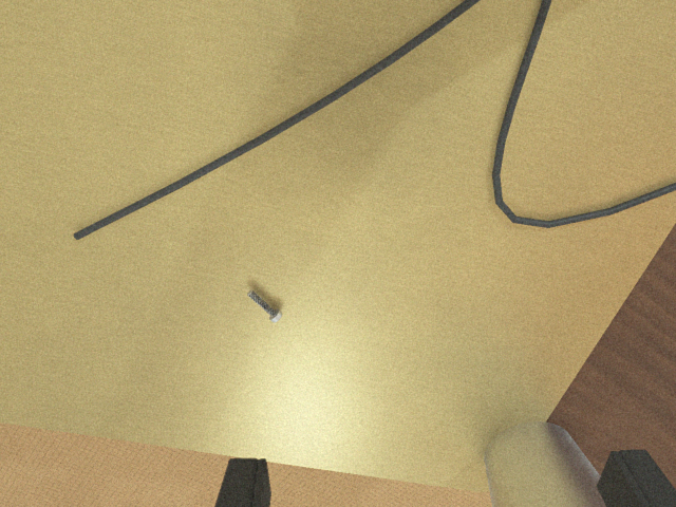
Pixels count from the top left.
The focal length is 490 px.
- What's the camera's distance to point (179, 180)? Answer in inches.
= 9.1
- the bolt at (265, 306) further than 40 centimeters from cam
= No.
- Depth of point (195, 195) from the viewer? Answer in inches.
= 9.4
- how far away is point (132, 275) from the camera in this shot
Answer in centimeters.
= 26.0
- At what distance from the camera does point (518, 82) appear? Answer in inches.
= 8.4
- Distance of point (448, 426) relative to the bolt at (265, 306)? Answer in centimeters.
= 15.2
